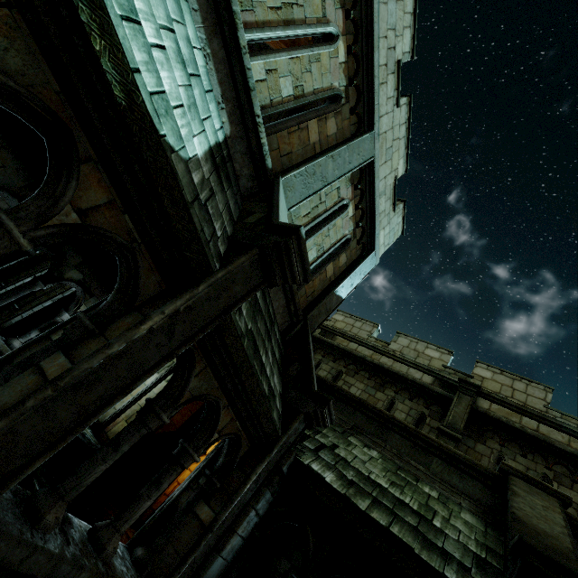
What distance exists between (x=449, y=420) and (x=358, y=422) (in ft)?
14.4

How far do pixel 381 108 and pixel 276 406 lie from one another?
22.7ft

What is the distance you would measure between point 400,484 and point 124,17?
6.62 m

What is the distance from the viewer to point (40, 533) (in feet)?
8.12

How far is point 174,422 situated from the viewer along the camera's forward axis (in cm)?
1033

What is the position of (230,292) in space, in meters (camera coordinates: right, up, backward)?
(-0.60, -0.03, -2.98)

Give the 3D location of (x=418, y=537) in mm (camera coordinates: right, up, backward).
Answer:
(1765, -3388, -3936)

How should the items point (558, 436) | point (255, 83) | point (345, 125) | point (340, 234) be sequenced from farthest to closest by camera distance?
1. point (558, 436)
2. point (340, 234)
3. point (345, 125)
4. point (255, 83)

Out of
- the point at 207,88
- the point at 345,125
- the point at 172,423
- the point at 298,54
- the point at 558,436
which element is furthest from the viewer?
the point at 172,423

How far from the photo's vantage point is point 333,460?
199 inches

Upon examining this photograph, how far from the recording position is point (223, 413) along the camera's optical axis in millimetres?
3959

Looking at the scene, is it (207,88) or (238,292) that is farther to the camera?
(207,88)

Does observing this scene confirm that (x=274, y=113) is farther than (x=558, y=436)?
No

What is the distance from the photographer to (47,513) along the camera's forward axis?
2.53 metres

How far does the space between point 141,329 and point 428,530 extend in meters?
4.77

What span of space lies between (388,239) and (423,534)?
740 cm

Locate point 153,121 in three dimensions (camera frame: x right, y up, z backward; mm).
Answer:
(-992, 1223, -2109)

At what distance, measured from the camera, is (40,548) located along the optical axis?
2338mm

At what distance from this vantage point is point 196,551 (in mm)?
3688

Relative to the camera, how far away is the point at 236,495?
13.4 feet

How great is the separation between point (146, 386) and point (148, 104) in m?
11.5

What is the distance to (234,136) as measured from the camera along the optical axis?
14.0 ft

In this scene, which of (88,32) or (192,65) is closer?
(88,32)
